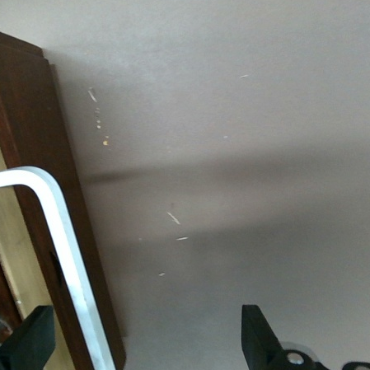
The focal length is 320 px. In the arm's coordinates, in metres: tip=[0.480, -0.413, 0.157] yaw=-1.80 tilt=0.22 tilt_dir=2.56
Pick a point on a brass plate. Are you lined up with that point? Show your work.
Brass plate: pixel (1, 230)
Where the gripper would land: (170, 206)
Gap right in the picture ≈ -0.076 m
Gap up in the picture ≈ 0.042 m (measured parallel to the ground, though from here the point appears below the landing spot)
Picture right, in the arm's axes = (cos(yaw), sin(yaw)) = (cos(-1.80), sin(-1.80)) = (-0.227, -0.974)
Picture up, in the arm's axes = (-sin(yaw), cos(yaw)) = (0.974, -0.227)
Move = gap right * picture right + gap up * picture up = -0.076 * (-0.227, -0.974) + 0.042 * (0.974, -0.227) = (0.058, 0.064) m
Target = tip + move = (0.480, -0.413) + (0.058, 0.064) = (0.538, -0.349) m
Distance to move = sqrt(0.058^2 + 0.064^2) = 0.086 m
Lined up (within 0.02 m)? 0.086 >= 0.02, so no
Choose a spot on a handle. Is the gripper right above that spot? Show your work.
Handle: pixel (66, 256)
Where the gripper would land: (170, 206)
Gap right in the picture ≈ -0.045 m
Gap up in the picture ≈ 0.025 m (measured parallel to the ground, though from here the point appears below the landing spot)
Picture right, in the arm's axes = (cos(yaw), sin(yaw)) = (cos(-1.80), sin(-1.80)) = (-0.227, -0.974)
Picture up, in the arm's axes = (-sin(yaw), cos(yaw)) = (0.974, -0.227)
Move = gap right * picture right + gap up * picture up = -0.045 * (-0.227, -0.974) + 0.025 * (0.974, -0.227) = (0.035, 0.038) m
Target = tip + move = (0.480, -0.413) + (0.035, 0.038) = (0.515, -0.375) m
Distance to move = sqrt(0.035^2 + 0.038^2) = 0.052 m
Lined up (within 0.02 m)? 0.052 >= 0.02, so no
